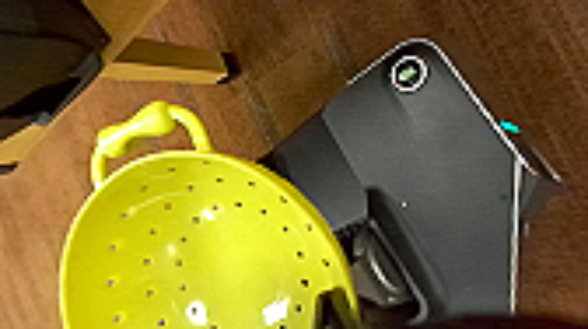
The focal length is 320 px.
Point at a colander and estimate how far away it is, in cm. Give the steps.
Position in the image: (204, 250)
Endpoints: (78, 215), (316, 215)
Span in the image = 316 - 78 = 238 px
Physical span ≈ 11.5 cm
Distance = focal length · physical span / span in the image = 320 · 11.5 / 238 = 15.5 cm
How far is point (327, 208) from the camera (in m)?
0.66
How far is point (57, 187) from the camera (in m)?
2.16
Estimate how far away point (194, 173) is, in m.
0.16
